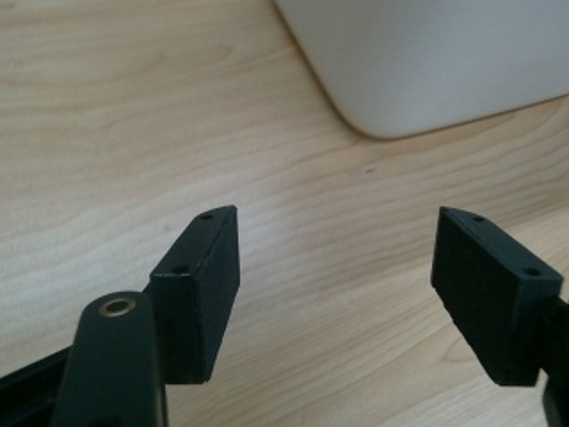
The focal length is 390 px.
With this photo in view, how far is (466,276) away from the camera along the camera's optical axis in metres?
0.086

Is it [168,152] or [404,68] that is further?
[168,152]

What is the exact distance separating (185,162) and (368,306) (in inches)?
4.78

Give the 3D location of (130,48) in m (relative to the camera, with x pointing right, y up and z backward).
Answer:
(-0.094, 0.101, -0.240)

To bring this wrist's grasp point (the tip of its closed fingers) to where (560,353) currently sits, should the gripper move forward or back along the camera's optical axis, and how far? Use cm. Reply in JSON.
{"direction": "back", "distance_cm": 4.8}

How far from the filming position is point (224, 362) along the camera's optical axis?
0.552ft

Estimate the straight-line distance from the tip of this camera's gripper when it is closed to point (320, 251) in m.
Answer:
0.086

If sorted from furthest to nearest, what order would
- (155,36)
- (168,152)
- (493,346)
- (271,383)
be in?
(155,36), (168,152), (271,383), (493,346)

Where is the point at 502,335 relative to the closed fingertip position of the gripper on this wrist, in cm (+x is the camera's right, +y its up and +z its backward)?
(2.8, -1.6, 4.0)

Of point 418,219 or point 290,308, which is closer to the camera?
point 290,308

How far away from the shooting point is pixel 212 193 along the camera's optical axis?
0.670 ft

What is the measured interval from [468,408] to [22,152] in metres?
0.250

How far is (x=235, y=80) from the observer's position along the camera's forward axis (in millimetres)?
241

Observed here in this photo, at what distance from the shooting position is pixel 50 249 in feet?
0.587

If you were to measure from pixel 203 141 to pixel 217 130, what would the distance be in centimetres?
1.1

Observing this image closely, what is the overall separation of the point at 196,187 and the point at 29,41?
5.42 inches

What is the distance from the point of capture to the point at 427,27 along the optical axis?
0.524ft

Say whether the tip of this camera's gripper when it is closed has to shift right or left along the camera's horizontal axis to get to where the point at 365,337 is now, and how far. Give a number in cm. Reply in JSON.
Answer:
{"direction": "right", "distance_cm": 2.4}

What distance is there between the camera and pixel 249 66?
0.817 feet

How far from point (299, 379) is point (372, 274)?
0.207 feet

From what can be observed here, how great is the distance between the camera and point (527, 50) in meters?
0.193

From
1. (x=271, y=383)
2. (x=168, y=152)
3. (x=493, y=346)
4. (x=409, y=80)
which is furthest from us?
(x=168, y=152)

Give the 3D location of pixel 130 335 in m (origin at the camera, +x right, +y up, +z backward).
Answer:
(-0.024, -0.019, -0.062)

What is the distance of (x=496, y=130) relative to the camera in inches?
10.16

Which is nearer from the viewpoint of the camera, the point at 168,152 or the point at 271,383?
the point at 271,383

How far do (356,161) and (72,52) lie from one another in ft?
0.591

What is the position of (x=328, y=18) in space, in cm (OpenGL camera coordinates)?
(2.4, 10.6, -20.9)
